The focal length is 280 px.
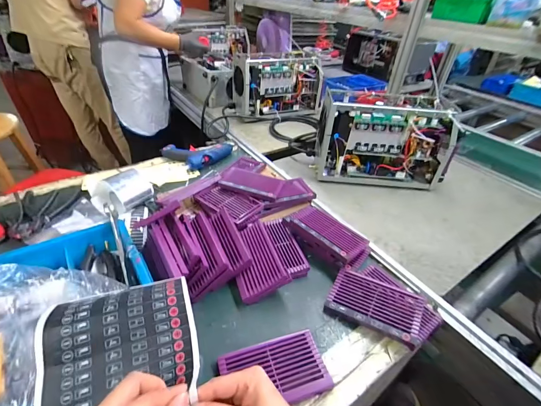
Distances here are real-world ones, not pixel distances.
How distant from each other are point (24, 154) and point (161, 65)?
753 millimetres

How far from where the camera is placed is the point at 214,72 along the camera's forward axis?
128.9 centimetres

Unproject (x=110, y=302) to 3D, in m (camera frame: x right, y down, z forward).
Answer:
(-0.205, 0.128, 0.365)

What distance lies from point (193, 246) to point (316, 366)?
279 mm

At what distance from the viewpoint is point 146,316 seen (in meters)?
0.355

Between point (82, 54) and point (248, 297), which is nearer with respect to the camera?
point (248, 297)

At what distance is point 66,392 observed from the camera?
1.009ft

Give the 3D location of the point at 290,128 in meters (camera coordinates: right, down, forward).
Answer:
(0.083, -0.302, 1.159)

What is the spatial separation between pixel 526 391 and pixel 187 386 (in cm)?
51.9

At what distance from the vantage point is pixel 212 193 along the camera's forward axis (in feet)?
2.279

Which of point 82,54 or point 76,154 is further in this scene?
point 76,154

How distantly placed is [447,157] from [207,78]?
38.74 inches

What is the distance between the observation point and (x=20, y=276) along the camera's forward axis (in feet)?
1.411

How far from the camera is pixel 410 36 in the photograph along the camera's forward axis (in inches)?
41.40

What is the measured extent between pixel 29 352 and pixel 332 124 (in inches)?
28.19

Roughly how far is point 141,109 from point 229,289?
3.665 ft

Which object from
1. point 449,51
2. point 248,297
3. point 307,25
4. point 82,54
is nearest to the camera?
point 248,297

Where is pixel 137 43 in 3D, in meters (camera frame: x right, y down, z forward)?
(-0.544, -0.655, 1.164)

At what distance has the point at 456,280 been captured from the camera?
0.609m

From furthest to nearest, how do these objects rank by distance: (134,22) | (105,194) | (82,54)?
(82,54) > (134,22) > (105,194)

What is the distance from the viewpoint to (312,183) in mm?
851

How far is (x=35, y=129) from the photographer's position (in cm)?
189.7

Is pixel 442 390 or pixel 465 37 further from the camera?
pixel 465 37
